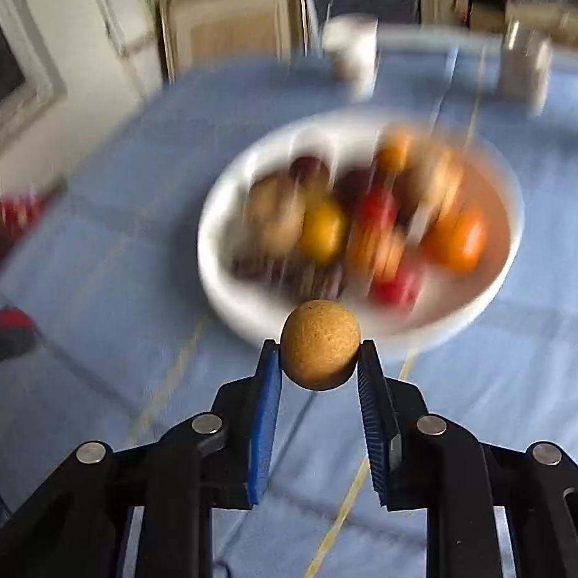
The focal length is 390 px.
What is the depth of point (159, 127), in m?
0.534
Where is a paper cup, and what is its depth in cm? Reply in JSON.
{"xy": [350, 48], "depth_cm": 44.3}
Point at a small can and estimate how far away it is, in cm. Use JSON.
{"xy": [524, 62], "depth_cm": 35.8}
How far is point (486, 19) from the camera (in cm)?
101.0
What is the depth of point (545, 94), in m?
0.391
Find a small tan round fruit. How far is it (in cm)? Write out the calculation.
Pixel: (320, 347)
Edge pixels: (308, 390), (329, 301)
Span in pixels = √((329 - 308)² + (390 - 301)²) = 91 px
Actual span ≈ 2.8 cm
Depth = focal length · actual span / span in pixels = 390 · 2.8 / 91 = 12.0 cm
